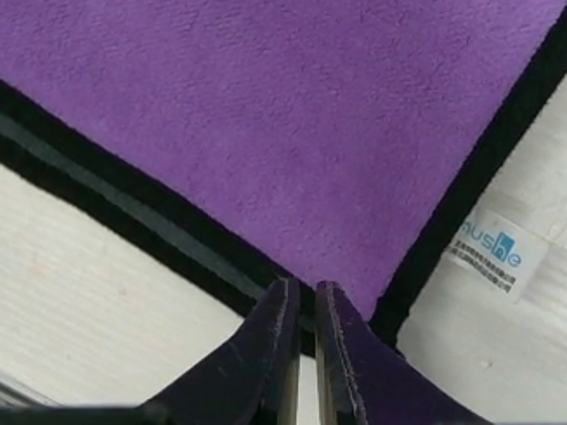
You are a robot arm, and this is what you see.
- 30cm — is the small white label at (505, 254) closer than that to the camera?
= Yes.
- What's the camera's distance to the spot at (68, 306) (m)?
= 0.260
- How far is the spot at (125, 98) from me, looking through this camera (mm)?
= 231
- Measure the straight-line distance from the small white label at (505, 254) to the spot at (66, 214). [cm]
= 15.5
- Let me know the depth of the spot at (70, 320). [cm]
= 26.1
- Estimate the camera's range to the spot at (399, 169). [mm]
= 211
